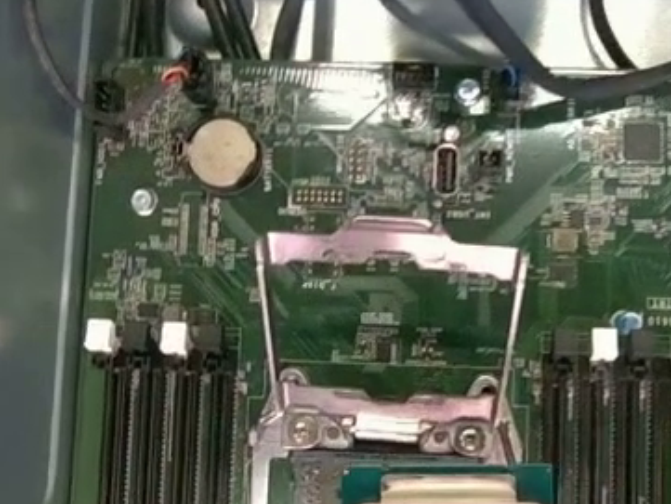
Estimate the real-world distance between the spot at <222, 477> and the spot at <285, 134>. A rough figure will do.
distance from the spot at <222, 477> to the spot at <285, 134> is roughly 4 inches
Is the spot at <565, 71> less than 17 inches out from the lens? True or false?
true
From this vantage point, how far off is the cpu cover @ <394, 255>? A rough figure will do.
The range from the camera to the cpu cover @ <394, 255> is 8 inches.
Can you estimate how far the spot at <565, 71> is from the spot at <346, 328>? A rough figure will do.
In the real scene, the spot at <346, 328> and the spot at <565, 71> are separated by 4 inches, point to point.
